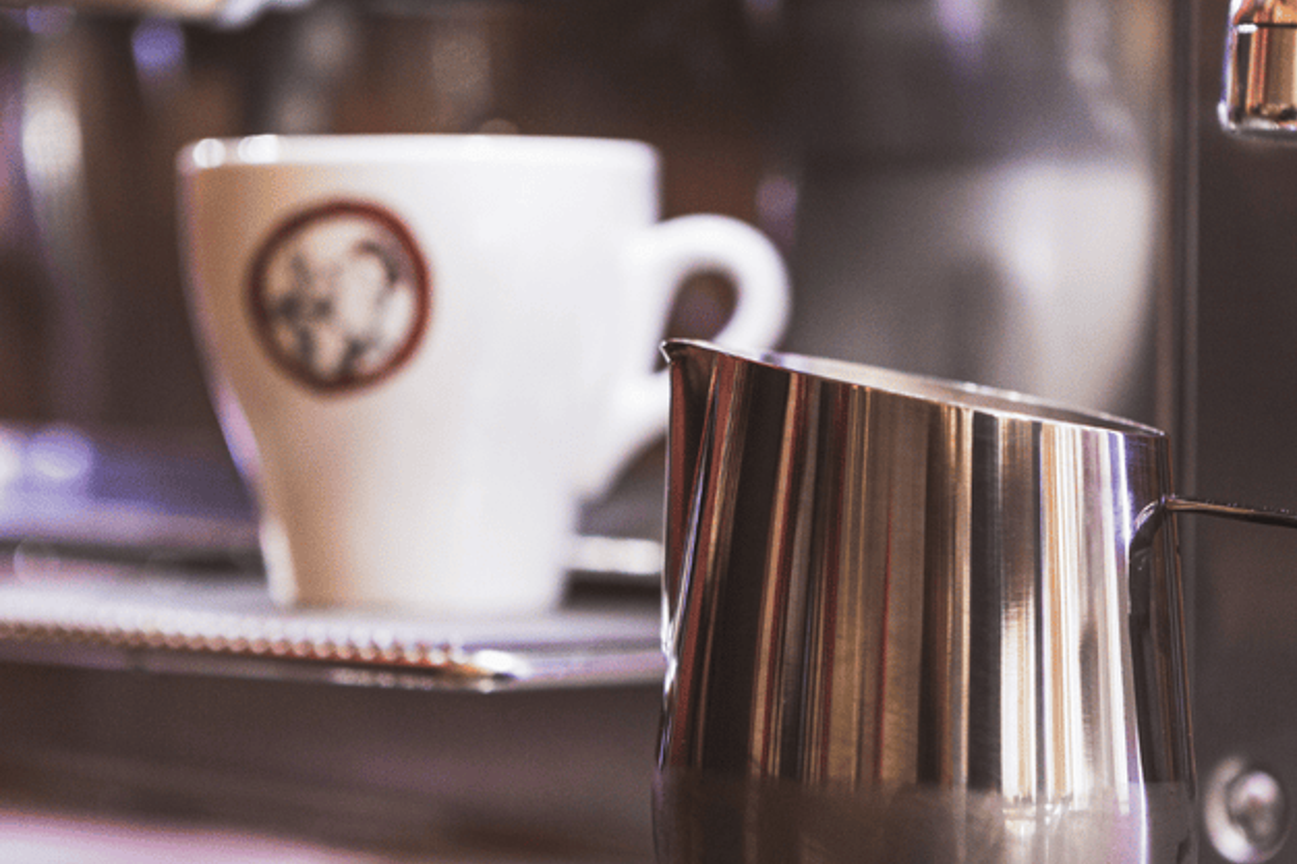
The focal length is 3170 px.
gripper aperture needed for the white ceramic cup at [440, 351]? Roughly is fine. Use a full sentence.

Measured across, the white ceramic cup at [440, 351] comes to 10 centimetres.

nearer the camera? the stainless steel milk pitcher at [929, 722] or the logo on cup at [340, 295]
Use a full sentence.

Measured from the camera, the closer of the stainless steel milk pitcher at [929, 722] and the logo on cup at [340, 295] is the stainless steel milk pitcher.

What's the z-distance of the pitcher spout at [682, 452] from the camera? Roughly is fine. Use a full sentence.

In this image, the depth of the pitcher spout at [682, 452] is roughly 51 centimetres.

So how long's the pitcher spout at [682, 452]? Roughly is fine. Use a full sentence.

Lengthwise, the pitcher spout at [682, 452] comes in at around 4 centimetres.

is the logo on cup at [340, 295] thinner than 2 centimetres across
Return a boolean.

False

